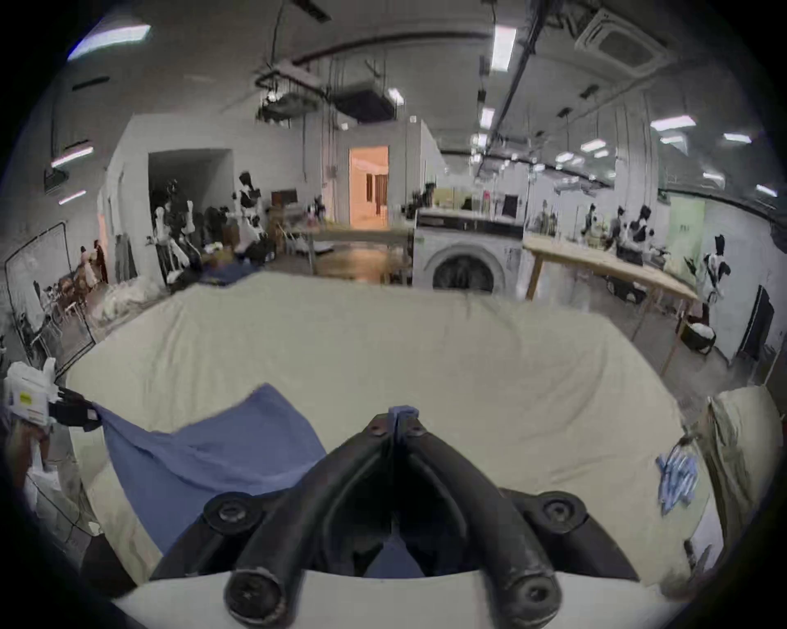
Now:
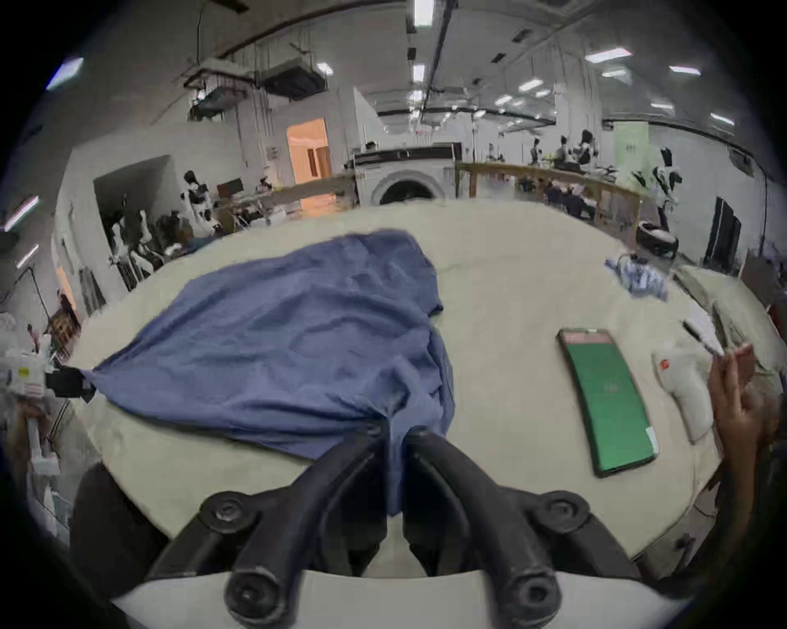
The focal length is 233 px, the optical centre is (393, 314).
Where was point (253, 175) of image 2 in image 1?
[309, 190]
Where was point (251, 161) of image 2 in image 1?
[310, 175]
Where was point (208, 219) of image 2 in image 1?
[255, 225]
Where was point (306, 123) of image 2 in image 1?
[370, 148]
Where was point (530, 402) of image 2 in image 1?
out of view
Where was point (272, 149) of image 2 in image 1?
[333, 167]
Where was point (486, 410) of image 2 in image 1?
out of view
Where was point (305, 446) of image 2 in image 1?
out of view
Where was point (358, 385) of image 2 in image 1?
out of view
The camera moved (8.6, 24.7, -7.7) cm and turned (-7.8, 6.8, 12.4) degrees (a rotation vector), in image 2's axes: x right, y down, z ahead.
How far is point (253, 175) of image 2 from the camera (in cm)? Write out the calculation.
Match in image 1: (309, 190)
Lens distortion: too large to triangulate
Depth by eye ≈ 455.6 cm
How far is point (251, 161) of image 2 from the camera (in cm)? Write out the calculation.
Match in image 1: (310, 175)
Lens distortion: too large to triangulate
Depth by eye ≈ 434.9 cm
